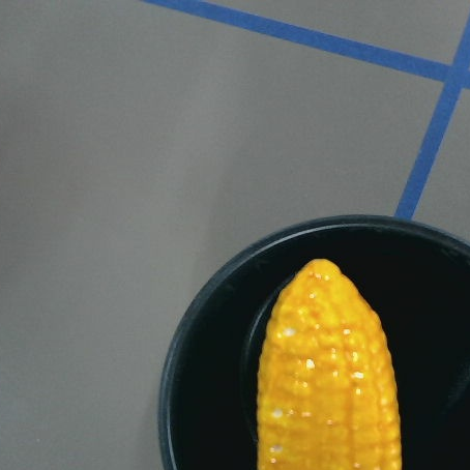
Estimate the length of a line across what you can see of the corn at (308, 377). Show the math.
Actual size ≈ 5.4 cm
Endpoints: (258, 377), (393, 377)
Size in pixels = 393 − 258 = 135 px
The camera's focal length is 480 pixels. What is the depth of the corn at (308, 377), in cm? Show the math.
Depth = focal length × actual size ÷ size in pixels = 480 × 5.4 ÷ 135 = 19.2 cm
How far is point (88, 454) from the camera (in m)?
0.314
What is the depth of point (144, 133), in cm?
31.6
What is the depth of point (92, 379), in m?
0.316
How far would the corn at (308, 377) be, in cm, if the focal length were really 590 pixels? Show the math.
Depth = focal length × actual size ÷ size in pixels = 590 × 5.4 ÷ 135 = 23.6 cm
